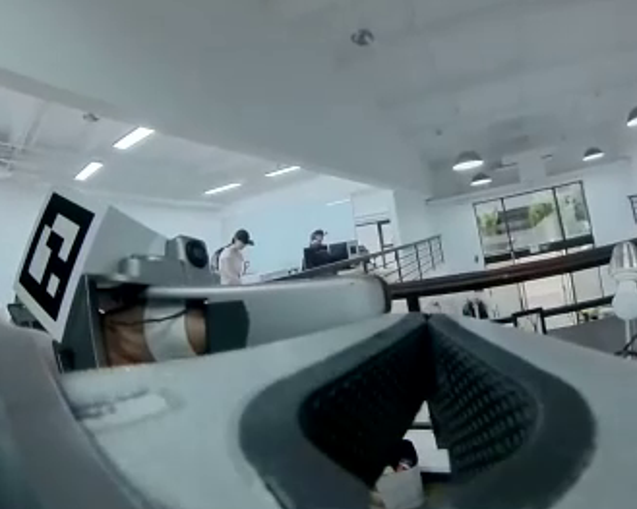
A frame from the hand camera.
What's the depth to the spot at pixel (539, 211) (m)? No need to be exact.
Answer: Approximately 5.7 meters
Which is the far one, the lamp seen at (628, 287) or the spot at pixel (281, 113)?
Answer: The spot at pixel (281, 113)
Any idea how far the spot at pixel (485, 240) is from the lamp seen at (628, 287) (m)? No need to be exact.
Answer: Approximately 7.1 meters
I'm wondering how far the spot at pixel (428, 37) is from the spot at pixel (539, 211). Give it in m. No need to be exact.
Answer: Approximately 5.4 meters
